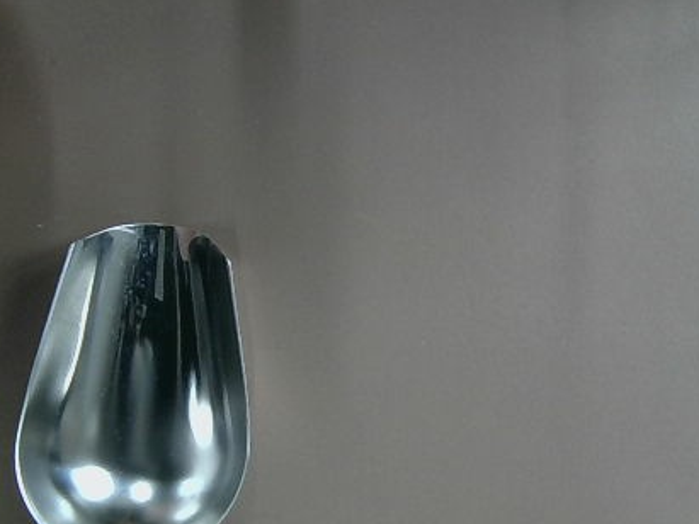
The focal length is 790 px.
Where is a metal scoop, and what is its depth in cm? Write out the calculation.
Position in the image: (133, 431)
Edges: (15, 460), (224, 512)
Size in pixels = sqrt((224 - 15)**2 + (512 - 460)**2) = 215 px
True size ~ 9.0 cm
Distance = focal length * true size / size in pixels = 790 * 9.0 / 215 = 33.1 cm
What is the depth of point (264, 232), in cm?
36.7
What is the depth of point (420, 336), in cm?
38.0
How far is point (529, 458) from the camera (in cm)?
39.3
